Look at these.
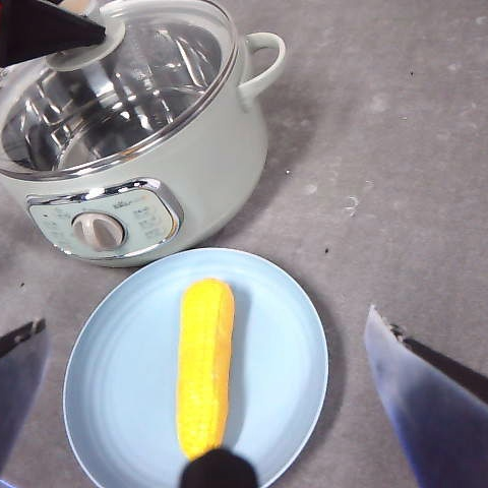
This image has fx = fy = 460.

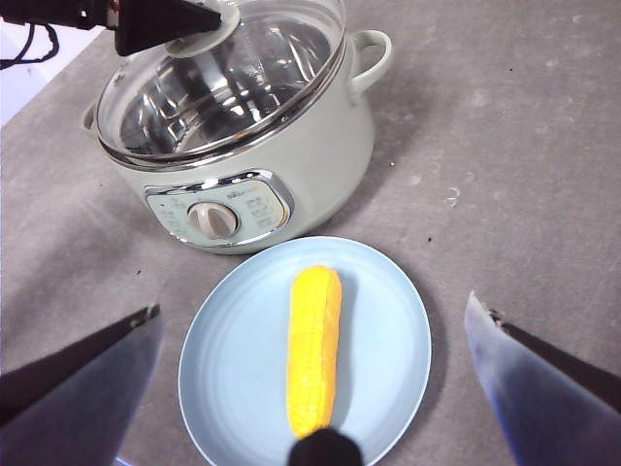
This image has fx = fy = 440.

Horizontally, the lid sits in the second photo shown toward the left.
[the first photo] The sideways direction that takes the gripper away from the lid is right.
